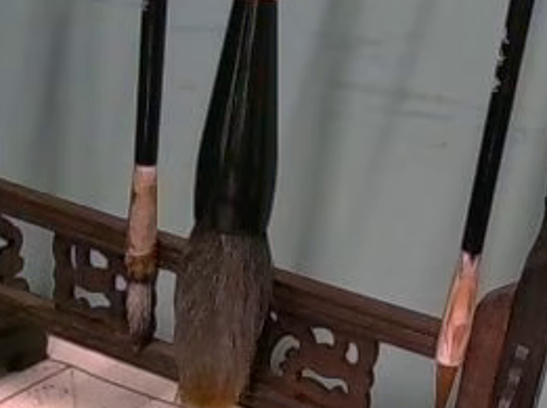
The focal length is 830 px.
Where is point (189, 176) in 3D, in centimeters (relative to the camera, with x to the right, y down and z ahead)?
(-4.1, -1.3, 44.0)

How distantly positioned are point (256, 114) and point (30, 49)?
24.1 cm

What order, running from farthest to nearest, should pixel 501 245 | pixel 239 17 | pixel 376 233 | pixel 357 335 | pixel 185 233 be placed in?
pixel 185 233 → pixel 376 233 → pixel 501 245 → pixel 357 335 → pixel 239 17

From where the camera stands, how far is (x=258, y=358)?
1.004 ft

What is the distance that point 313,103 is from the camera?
1.314 ft

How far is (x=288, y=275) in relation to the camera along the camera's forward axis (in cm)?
30.0

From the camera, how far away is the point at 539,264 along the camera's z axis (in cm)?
24.1

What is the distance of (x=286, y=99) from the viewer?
1.335 feet

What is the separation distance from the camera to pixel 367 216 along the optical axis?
400 mm

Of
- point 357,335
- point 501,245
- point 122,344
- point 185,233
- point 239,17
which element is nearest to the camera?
point 239,17

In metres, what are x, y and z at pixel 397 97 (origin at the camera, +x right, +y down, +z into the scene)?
(0.057, -0.049, 0.381)

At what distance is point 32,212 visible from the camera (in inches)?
13.81

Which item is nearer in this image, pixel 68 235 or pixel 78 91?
pixel 68 235

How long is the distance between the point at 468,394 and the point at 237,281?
0.084 metres

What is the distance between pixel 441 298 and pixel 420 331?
12.3 centimetres

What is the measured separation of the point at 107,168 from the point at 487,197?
0.891 ft

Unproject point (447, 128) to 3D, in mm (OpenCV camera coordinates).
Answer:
(79, -34, 373)

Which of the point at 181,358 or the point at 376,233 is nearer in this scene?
the point at 181,358

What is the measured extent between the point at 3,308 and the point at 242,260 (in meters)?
0.140

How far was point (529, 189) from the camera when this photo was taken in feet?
1.186

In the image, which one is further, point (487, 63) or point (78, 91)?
point (78, 91)

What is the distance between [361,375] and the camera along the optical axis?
0.288m

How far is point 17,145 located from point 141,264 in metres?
0.205
